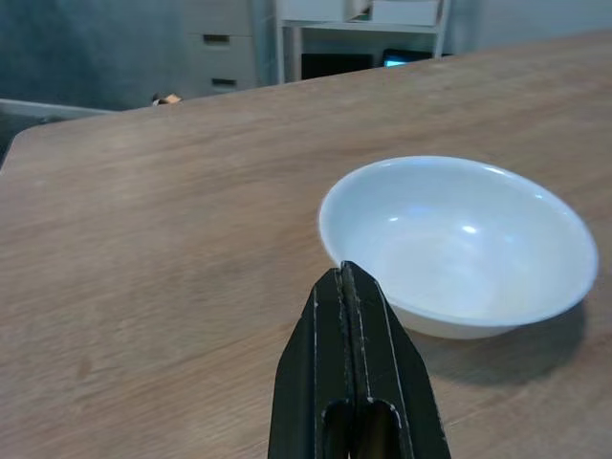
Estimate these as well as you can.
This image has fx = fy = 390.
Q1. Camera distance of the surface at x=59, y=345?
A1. 21.9 cm

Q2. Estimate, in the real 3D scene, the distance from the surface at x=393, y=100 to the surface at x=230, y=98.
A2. 21.4 cm

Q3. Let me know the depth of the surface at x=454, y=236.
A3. 26.9 cm

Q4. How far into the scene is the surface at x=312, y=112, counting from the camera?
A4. 47.5 cm

